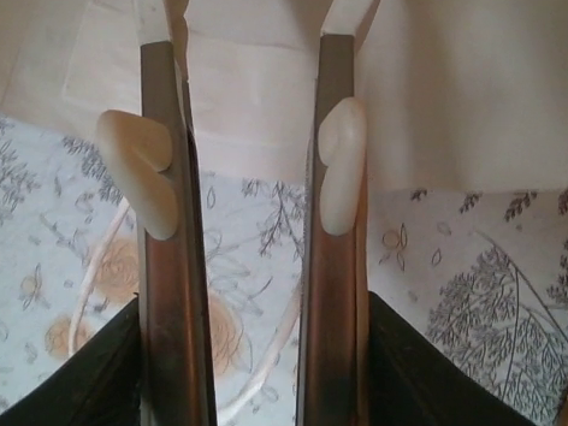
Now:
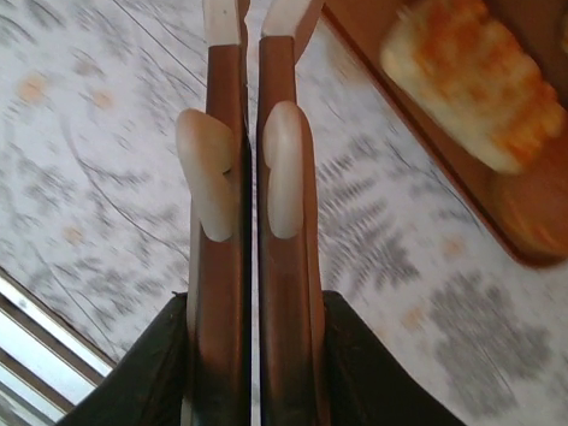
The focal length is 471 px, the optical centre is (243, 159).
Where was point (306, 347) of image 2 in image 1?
on the gripper
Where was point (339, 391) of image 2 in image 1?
on the gripper
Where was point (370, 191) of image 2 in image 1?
out of view
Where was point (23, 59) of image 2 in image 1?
out of view
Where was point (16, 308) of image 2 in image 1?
out of view
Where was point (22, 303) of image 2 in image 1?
out of view
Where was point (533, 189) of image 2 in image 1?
out of view
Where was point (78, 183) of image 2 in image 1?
out of view
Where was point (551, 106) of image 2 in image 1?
out of view
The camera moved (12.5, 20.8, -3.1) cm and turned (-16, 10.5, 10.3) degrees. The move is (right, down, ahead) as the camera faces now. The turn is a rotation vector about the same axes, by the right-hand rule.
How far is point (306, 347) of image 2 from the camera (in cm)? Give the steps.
Same point in image 1: it moves with the camera, so can't triangulate
Depth by eye ≈ 7.8 cm
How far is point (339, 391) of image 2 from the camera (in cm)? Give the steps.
Same point in image 1: it moves with the camera, so can't triangulate
Depth by eye ≈ 7.0 cm
